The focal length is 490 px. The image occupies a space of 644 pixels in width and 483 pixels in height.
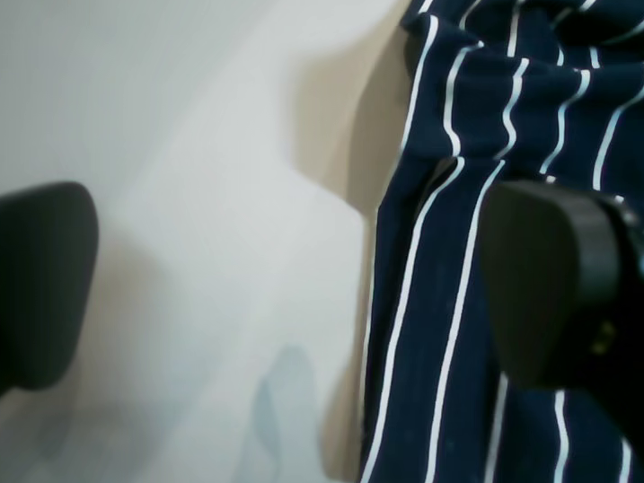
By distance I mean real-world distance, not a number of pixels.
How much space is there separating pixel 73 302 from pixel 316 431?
15.2 cm

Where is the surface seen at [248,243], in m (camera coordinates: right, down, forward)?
(-0.036, 0.001, 0.235)

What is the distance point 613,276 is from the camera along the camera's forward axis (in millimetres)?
68

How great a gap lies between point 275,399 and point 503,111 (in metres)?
0.16

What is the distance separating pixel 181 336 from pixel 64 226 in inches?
6.03

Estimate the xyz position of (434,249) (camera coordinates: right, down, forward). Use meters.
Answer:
(0.050, 0.003, 0.220)

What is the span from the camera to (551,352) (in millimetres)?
74

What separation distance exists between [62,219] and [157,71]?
0.660ft

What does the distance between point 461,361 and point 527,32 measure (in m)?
0.15

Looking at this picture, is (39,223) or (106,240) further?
(106,240)

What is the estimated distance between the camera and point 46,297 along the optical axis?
0.08 m

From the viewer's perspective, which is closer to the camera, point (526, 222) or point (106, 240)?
point (526, 222)

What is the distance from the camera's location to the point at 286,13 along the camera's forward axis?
25.9cm

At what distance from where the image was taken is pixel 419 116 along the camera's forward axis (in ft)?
0.66

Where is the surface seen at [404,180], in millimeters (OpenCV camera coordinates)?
(35, -26, 212)

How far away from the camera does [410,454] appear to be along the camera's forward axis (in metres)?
0.20

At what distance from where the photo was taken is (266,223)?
23.6cm

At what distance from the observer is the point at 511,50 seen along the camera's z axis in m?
0.23

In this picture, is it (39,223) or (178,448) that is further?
(178,448)

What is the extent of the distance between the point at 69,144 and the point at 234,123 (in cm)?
9.2

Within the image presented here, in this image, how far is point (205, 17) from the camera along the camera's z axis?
264 millimetres
